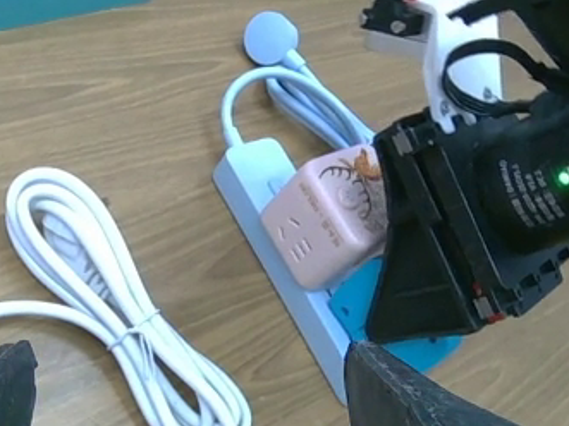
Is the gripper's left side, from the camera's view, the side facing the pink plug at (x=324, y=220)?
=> No.
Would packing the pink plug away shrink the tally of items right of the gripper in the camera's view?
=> Yes.
